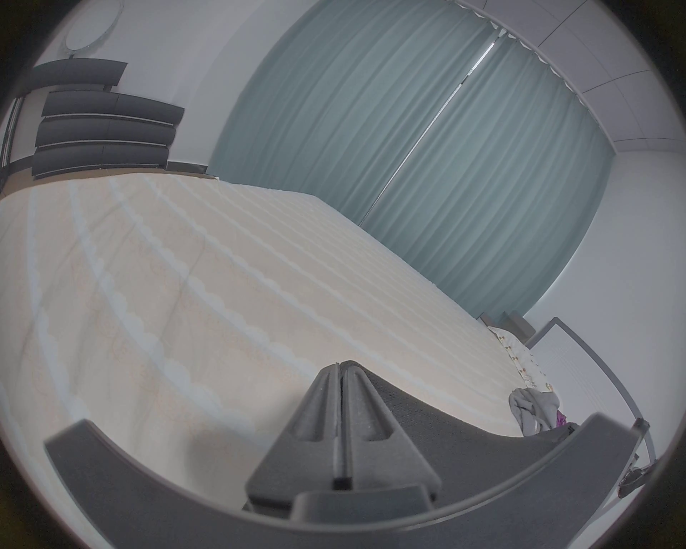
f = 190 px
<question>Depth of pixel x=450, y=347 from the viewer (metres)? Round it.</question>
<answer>0.43 m</answer>
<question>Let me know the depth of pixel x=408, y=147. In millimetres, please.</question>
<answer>1111 mm</answer>
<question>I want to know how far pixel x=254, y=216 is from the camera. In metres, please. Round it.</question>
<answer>0.38 m</answer>
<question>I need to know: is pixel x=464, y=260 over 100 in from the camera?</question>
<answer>no</answer>
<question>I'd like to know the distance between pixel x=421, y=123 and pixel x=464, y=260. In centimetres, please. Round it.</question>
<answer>107 cm</answer>
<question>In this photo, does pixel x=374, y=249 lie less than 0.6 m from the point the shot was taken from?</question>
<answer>no</answer>
